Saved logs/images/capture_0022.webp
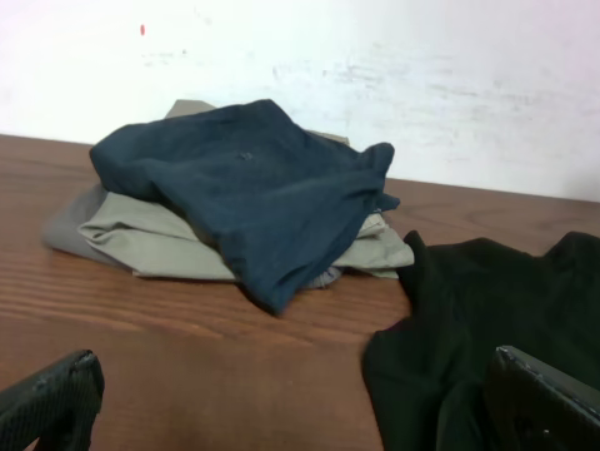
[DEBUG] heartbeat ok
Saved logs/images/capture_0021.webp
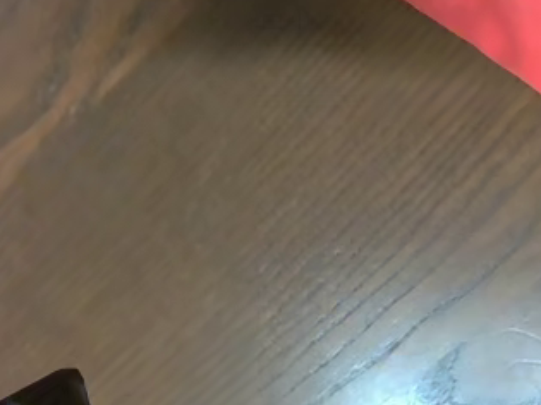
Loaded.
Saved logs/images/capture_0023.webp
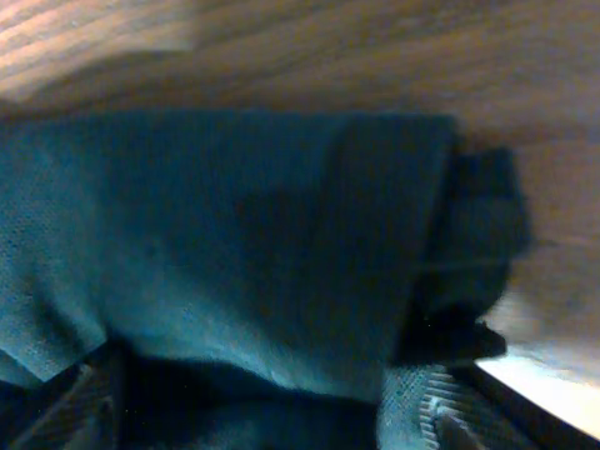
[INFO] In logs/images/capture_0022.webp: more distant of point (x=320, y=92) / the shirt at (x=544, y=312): point (x=320, y=92)
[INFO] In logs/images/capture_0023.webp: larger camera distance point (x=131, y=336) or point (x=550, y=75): point (x=131, y=336)
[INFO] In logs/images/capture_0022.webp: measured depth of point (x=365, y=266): 377 mm
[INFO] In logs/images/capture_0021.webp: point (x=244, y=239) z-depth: 242 mm
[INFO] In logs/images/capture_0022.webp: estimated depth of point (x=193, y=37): 515 mm
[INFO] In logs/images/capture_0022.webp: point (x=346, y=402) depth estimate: 280 mm
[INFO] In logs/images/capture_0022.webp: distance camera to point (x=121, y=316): 319 mm
